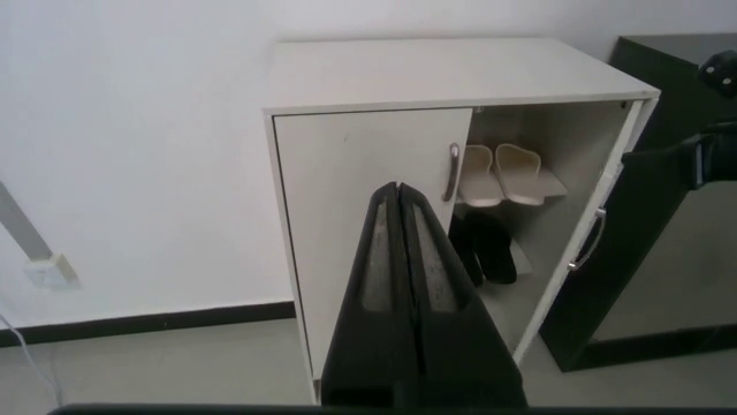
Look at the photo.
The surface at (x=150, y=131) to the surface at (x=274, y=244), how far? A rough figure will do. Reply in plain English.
The distance is about 36 cm.

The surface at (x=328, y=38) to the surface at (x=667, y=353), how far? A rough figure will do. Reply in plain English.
The distance is about 118 cm.

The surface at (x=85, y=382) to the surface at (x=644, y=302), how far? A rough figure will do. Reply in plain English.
The distance is about 132 cm.

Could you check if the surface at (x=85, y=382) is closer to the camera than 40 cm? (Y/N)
N

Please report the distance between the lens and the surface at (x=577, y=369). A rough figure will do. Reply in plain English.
It's roughly 97 cm from the lens.

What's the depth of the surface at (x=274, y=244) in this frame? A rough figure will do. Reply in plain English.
Roughly 90 cm from the viewpoint.

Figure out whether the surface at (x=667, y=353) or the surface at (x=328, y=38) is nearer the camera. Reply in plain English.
The surface at (x=328, y=38) is in front.

